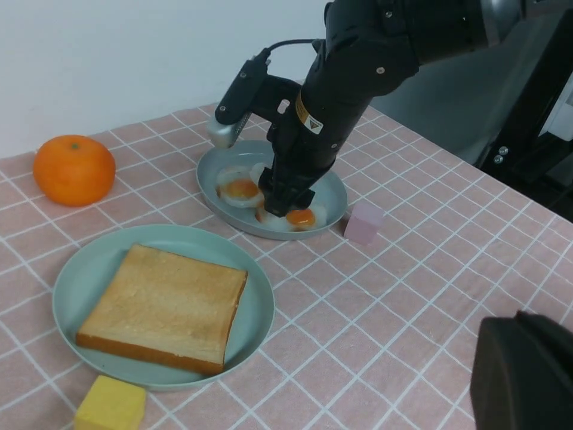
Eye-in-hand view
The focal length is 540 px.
how far away is the spot at (478, 306) from the camera in this shot
Tell me briefly.
Answer:
612 millimeters or so.
What's the z-distance of the spot at (371, 275) from the camera? Answer in a sentence.
Answer:
It's roughly 616 millimeters from the lens.
Give me the range from the camera to the spot at (142, 340). Answer in a sentence.
Answer:
Its depth is about 440 millimeters.
Looking at this photo, is the spot at (387, 310) or the spot at (206, 30) farther from where the picture was taken? Answer in a sentence.
Answer:
The spot at (206, 30) is the more distant one.
How far back from the lens is the spot at (283, 67)? Tell me briefly.
Answer:
Approximately 898 millimeters.
Tell me how far into the scene the spot at (415, 228) sits, measured from the camera. Tell me briefly.
Answer:
Somewhere near 700 millimeters.
